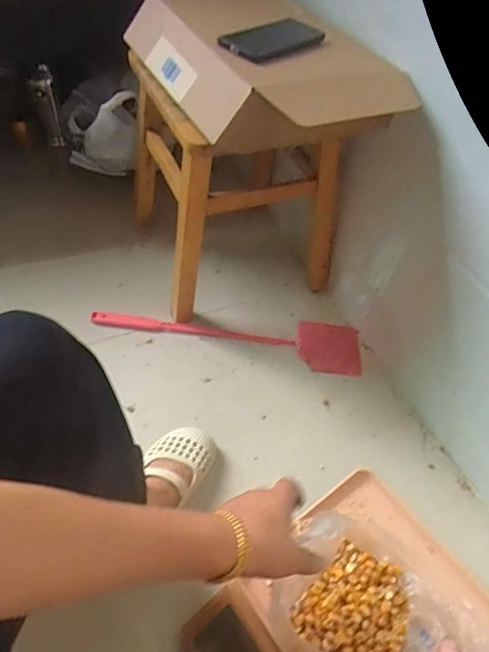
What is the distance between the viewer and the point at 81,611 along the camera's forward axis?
23.55 inches

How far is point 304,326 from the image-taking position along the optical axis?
952 millimetres

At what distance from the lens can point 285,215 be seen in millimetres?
1193

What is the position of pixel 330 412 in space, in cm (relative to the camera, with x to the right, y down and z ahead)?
(15.5, 15.6, 82.9)

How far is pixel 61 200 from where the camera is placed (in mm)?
1368

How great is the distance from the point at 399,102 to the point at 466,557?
0.669 m

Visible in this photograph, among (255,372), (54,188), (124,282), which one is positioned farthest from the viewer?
(54,188)

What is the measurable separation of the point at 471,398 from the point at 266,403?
35.2cm

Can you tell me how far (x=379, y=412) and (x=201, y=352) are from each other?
35.0 centimetres

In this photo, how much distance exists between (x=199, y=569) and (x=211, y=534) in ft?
0.094

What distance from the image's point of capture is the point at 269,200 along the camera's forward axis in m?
0.818

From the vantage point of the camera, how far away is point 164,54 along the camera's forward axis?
707mm

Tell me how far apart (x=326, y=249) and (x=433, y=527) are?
0.535 meters

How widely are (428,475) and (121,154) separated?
3.000ft

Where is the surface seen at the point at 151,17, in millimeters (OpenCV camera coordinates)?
(-157, -517, 773)

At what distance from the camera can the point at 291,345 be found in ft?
3.012

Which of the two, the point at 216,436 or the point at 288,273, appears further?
the point at 288,273

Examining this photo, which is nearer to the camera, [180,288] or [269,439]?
[269,439]

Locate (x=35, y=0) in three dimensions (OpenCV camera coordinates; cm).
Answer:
(-41.5, -64.6, 91.6)

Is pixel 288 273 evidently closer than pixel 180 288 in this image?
No

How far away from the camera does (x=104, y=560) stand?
27.9 centimetres

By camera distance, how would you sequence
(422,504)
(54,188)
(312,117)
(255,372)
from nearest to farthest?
(312,117)
(422,504)
(255,372)
(54,188)

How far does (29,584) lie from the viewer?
0.840ft
